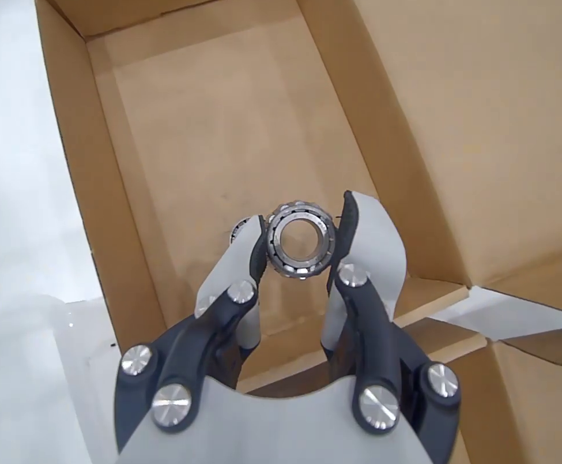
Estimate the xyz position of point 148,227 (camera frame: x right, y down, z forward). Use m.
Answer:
(-0.106, -0.004, 0.222)

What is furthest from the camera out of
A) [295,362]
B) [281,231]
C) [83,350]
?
[83,350]

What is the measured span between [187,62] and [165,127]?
6.3 cm

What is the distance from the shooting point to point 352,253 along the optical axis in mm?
95

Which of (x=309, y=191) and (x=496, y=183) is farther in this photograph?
(x=309, y=191)

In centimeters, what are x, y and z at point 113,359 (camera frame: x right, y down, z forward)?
(-13.0, 9.8, 21.8)

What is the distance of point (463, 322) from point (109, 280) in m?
0.222

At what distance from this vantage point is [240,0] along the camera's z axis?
0.782 feet

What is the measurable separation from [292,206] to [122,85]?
0.214 metres

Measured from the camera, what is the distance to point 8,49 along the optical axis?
23.4 cm

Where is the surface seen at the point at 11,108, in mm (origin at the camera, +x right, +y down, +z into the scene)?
(-241, -109, 231)

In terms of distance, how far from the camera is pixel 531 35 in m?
0.152

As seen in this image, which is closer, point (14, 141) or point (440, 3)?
point (440, 3)

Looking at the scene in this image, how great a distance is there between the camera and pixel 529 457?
6.03 inches

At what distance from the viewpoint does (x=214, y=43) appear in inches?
9.24

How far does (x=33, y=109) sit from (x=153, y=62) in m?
0.115

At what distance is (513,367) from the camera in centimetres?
15.4

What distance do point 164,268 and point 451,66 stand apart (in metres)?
0.249

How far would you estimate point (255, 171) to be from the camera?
0.748 feet

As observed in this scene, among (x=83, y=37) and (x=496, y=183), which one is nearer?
(x=496, y=183)

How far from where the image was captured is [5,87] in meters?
0.232

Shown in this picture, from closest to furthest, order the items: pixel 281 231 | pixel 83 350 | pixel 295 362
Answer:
pixel 281 231 → pixel 295 362 → pixel 83 350

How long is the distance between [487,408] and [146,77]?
362 mm
